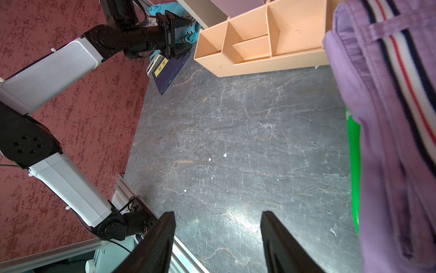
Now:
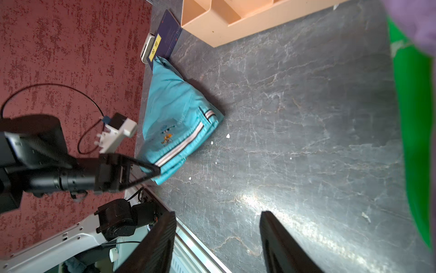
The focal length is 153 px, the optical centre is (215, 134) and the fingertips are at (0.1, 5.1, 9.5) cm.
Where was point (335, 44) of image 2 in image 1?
[315, 94]
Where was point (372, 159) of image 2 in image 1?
[339, 186]
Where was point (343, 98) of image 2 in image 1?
[319, 136]
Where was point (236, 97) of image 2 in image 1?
[235, 123]
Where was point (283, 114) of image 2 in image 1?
[274, 142]
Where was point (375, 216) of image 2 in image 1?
[340, 231]
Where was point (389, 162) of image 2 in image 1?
[350, 189]
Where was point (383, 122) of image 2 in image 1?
[347, 158]
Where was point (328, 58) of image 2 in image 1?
[310, 104]
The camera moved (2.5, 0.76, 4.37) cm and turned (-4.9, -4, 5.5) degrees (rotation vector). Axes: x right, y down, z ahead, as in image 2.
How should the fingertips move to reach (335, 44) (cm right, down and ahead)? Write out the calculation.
Same point in image 1: (315, 94)
Lens distortion: small, but non-square pixels can throw off triangulation
Estimated depth ≈ 20.5 cm
Right of the camera ≈ 16.2 cm
Down from the camera ≈ -11.3 cm
From the fingertips = (right, down, depth) - fingertips = (16.2, -11.3, 20.5) - (0.1, 5.1, 9.5) = (16.1, -16.4, 11.0) cm
Between the fingers? no
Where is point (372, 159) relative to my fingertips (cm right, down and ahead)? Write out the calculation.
Same point in image 1: (339, 186)
Lens distortion: small, but non-square pixels can throw off triangulation
Estimated depth ≈ 17.4 cm
Right of the camera ≈ 18.0 cm
Down from the camera ≈ 2.7 cm
From the fingertips = (right, down, depth) - fingertips = (18.0, 2.7, 17.4) - (0.1, 5.1, 9.5) = (17.9, -2.4, 7.9) cm
Between the fingers? no
